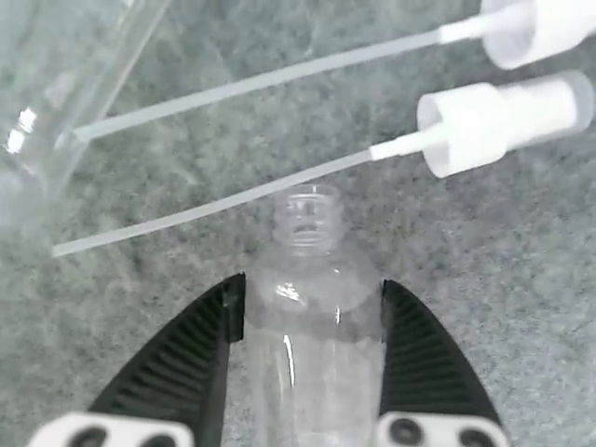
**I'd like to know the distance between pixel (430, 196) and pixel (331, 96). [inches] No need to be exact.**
I get 2 inches.

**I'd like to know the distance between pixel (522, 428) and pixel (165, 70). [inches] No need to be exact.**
I get 8 inches.

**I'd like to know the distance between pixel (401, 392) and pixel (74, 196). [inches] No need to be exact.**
I get 4 inches.

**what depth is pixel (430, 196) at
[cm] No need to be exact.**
I'd say 14 centimeters.

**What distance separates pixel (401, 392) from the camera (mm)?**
Its depth is about 89 millimeters.

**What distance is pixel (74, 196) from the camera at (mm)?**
128 millimeters, roughly.

